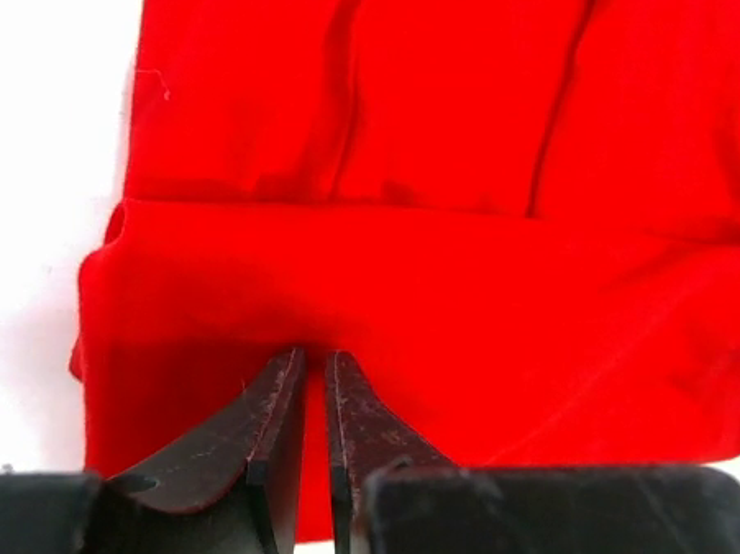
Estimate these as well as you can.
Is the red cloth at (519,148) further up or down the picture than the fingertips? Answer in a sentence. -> The red cloth at (519,148) is further up in the picture.
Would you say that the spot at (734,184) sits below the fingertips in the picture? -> No.
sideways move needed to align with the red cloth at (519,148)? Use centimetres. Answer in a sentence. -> To be in line with the red cloth, the fingertips should slide 5.9 cm right.
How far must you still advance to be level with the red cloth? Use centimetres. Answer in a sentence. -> Looking down the gripper's axis, the fingertips are behind the red cloth by 7.0 cm.
